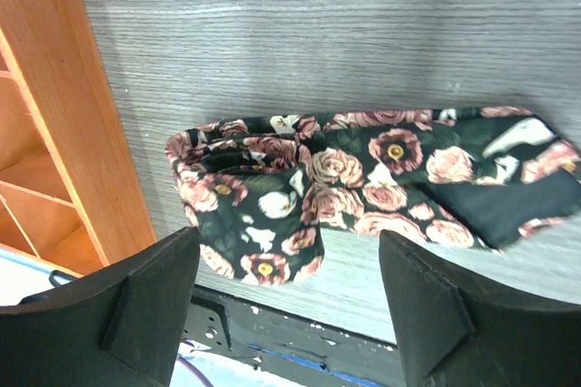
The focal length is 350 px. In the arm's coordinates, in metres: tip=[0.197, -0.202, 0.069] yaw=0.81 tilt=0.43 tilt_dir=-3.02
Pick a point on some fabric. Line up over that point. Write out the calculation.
Fabric: at (461, 177)
Where the gripper would land: (295, 224)
Error right in the picture ≈ 0.066 m
Error up in the picture ≈ 0.020 m
Picture right, in the arm's axes = (cos(yaw), sin(yaw)) = (cos(0.81), sin(0.81)) = (0.689, 0.724)
Picture up, in the arm's axes = (-sin(yaw), cos(yaw)) = (-0.724, 0.689)
Move = error right × picture right + error up × picture up = 0.066 × (0.689, 0.724) + 0.020 × (-0.724, 0.689) = (0.031, 0.062) m
Target = tip + move = (0.197, -0.202) + (0.031, 0.062) = (0.228, -0.140) m
Distance to move = √(0.031² + 0.062²) = 0.069 m
Lined up before the move (within 0.02 m)? 0.069 ≥ 0.02, so no
